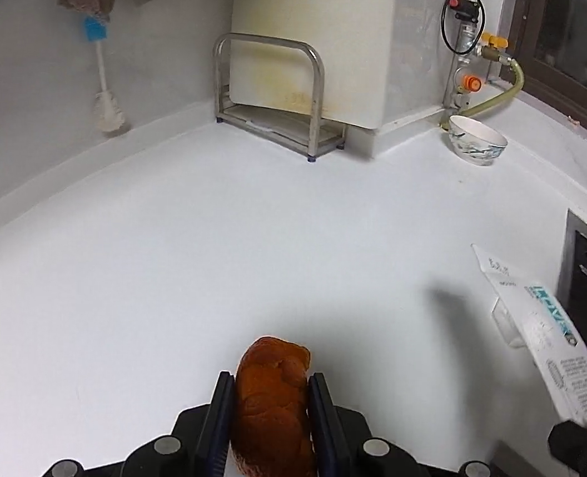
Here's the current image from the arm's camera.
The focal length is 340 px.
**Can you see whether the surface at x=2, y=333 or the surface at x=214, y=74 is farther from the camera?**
The surface at x=214, y=74.

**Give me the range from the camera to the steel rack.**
42.1 cm.

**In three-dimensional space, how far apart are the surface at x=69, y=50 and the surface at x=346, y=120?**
38.1 cm.

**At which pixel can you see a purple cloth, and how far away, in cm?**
No purple cloth visible.

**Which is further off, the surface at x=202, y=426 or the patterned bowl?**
The patterned bowl.

